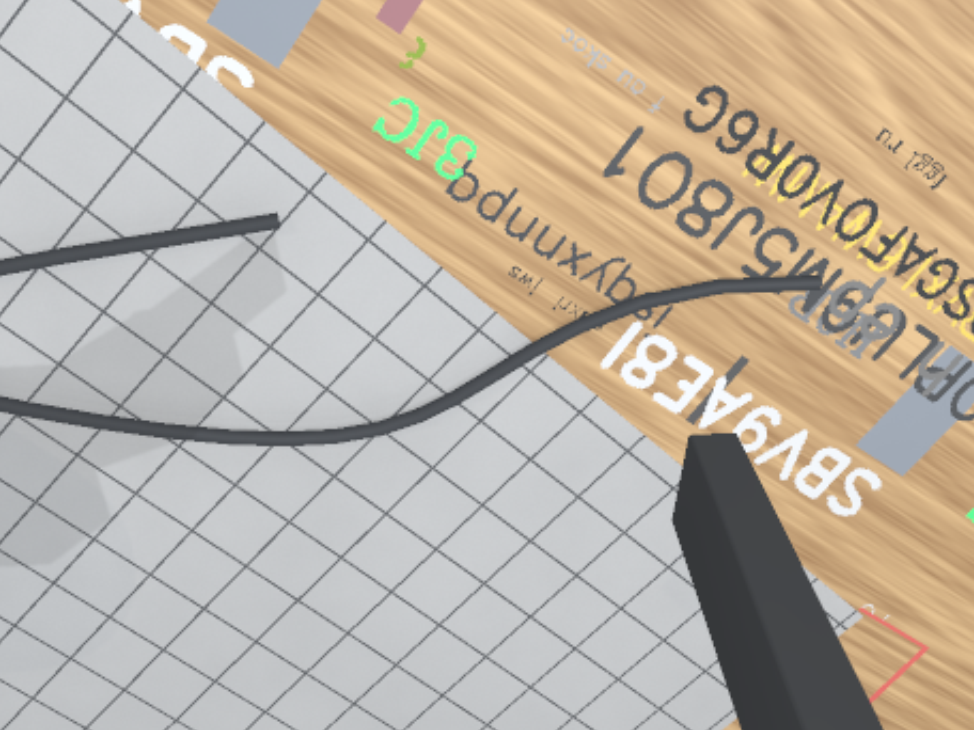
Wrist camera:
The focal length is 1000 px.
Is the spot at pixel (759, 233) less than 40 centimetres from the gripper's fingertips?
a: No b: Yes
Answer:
b
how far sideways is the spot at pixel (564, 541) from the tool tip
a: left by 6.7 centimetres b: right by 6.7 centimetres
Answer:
b
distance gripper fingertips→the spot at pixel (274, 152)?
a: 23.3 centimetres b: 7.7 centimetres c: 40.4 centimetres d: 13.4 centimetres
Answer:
d
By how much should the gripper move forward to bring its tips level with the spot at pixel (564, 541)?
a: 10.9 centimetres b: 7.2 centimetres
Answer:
a
